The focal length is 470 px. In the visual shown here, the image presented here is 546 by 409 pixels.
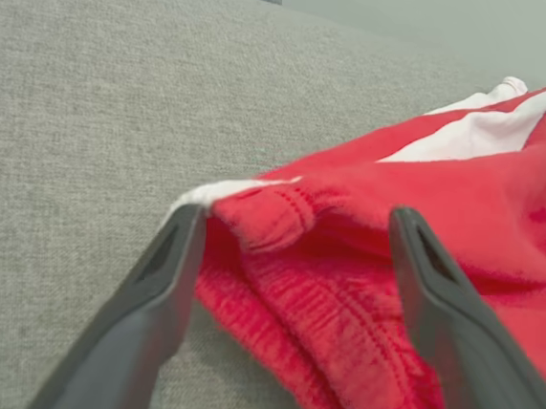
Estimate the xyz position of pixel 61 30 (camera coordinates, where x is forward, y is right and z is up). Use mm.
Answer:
(195, -89, 74)

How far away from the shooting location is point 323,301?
120 millimetres

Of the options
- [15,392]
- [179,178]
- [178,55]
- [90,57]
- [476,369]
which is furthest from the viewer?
[178,55]

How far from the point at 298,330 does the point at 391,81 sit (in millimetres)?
207

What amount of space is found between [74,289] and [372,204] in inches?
3.34

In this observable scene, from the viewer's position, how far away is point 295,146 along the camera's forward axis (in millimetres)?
204

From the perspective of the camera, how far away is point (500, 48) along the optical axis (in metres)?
0.755

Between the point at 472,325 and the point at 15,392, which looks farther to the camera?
the point at 15,392

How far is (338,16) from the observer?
2.133ft

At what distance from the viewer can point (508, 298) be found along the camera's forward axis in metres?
0.163

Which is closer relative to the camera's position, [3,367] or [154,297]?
[154,297]

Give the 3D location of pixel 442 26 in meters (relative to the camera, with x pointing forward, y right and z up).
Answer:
(0.698, 0.258, 0.273)

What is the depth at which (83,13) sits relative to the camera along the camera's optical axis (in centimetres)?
20.9

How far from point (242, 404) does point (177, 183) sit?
0.251 ft

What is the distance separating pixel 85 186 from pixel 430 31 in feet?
2.228

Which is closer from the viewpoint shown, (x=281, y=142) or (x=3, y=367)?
(x=3, y=367)

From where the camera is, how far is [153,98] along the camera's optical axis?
0.618ft

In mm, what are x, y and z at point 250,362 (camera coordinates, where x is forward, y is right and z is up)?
(136, -6, -46)

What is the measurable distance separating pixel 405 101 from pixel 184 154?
152 mm

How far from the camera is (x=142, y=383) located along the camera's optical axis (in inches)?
2.84

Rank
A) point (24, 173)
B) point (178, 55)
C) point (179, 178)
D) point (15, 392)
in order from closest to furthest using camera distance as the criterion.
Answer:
point (15, 392), point (24, 173), point (179, 178), point (178, 55)

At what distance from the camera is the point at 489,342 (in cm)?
7.0

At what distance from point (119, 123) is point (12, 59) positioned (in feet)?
0.155
